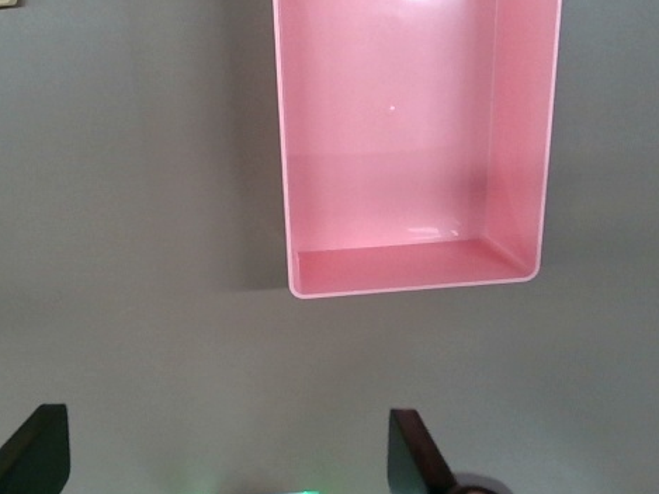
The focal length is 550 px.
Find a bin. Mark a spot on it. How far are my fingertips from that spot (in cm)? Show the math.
Where the fingertips would meet: pixel (233, 418), depth ≈ 16.4 cm
Bin: pixel (422, 105), depth ≈ 57.0 cm
Forward = object depth - fingertip depth = 57.0 - 16.4 = 40.6 cm
Right of the fingertips ≈ 17.2 cm
Down from the fingertips ≈ -18.1 cm
Distance = √(forward² + right² + down²) = √(40.6² + 17.2² + (-18.1)²) = 47.7 cm
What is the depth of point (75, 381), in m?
0.64
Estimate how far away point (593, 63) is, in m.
0.56
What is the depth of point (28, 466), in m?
0.12
